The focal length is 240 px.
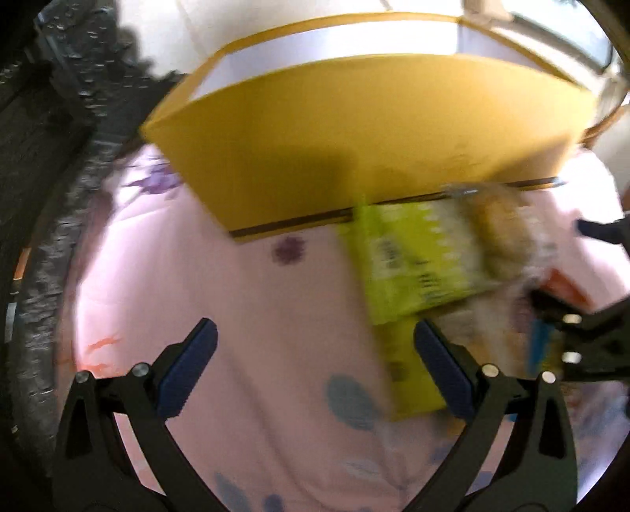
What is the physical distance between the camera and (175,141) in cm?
10.1

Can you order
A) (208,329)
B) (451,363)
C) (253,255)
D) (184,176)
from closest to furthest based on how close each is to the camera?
(451,363)
(208,329)
(184,176)
(253,255)

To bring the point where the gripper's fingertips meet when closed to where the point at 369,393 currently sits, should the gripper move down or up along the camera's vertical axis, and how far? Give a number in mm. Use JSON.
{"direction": "down", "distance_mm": 41}

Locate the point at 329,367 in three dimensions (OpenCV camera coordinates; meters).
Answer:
(0.009, 0.064, 0.124)

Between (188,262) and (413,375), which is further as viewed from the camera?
(188,262)

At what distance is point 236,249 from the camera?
0.586 feet

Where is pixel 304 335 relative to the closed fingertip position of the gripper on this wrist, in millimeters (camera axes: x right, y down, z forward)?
(-5, 14, 7)

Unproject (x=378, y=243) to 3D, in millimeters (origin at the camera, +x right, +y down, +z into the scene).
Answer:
(35, -5, 129)

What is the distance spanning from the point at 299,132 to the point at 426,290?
0.334 ft

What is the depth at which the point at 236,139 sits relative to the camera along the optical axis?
4.22 inches

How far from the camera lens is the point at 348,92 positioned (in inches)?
3.52

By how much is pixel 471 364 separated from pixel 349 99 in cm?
11.9

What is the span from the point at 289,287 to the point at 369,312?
0.174 feet

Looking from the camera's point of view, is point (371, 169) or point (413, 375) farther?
point (371, 169)

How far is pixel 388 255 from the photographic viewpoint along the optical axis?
0.125 metres

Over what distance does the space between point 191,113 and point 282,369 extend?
145 mm

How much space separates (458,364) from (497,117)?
0.132 metres

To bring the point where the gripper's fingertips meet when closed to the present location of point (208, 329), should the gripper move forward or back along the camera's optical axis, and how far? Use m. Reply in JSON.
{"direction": "back", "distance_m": 0.034}

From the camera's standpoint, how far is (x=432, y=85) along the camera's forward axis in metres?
0.083

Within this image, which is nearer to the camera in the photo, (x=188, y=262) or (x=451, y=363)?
(x=451, y=363)

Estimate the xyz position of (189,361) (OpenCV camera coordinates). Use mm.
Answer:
(-49, 42, 78)

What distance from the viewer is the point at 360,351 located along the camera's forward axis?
0.125 m

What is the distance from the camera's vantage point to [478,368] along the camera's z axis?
0.064 metres

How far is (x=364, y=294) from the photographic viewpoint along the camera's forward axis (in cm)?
14.2

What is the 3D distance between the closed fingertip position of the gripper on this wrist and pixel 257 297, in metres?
0.045

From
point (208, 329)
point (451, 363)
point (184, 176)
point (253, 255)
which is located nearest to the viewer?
point (451, 363)

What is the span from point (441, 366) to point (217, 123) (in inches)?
5.66
